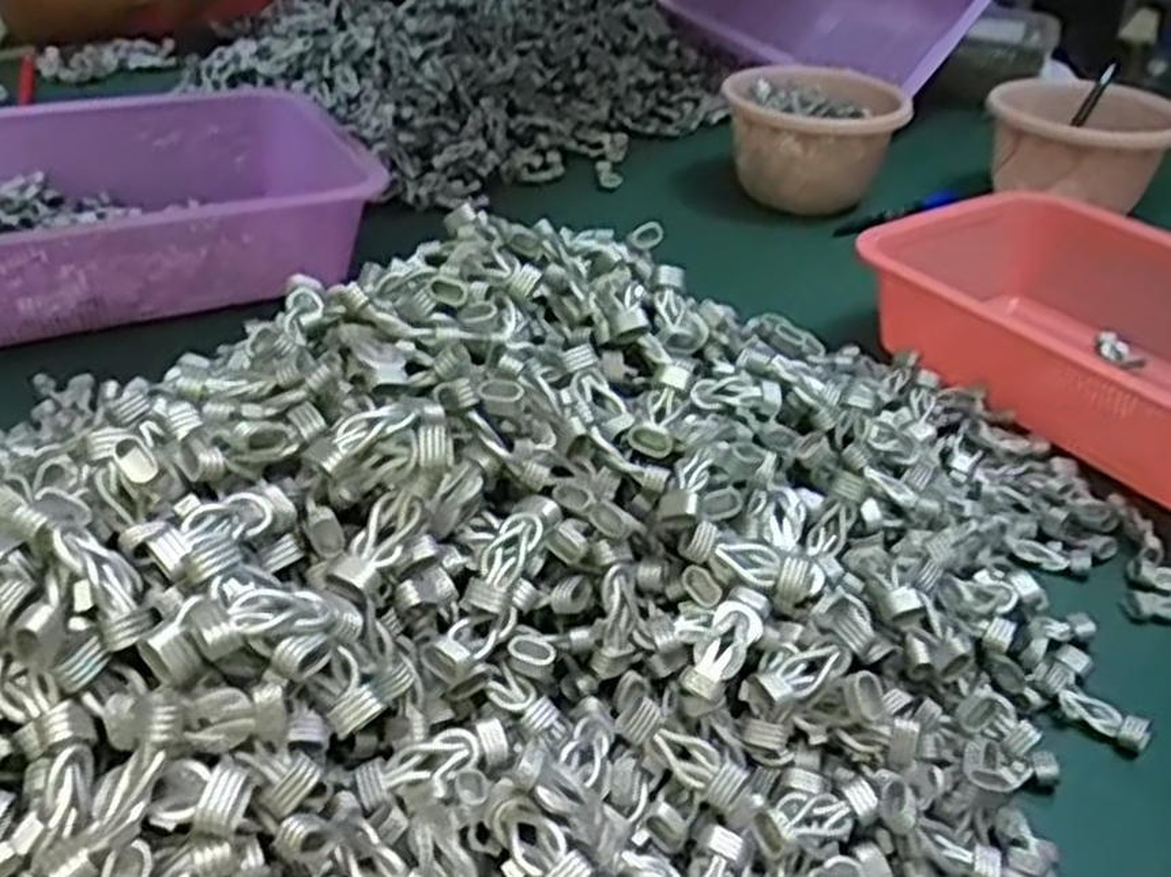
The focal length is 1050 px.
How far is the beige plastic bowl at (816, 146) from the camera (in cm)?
89.3
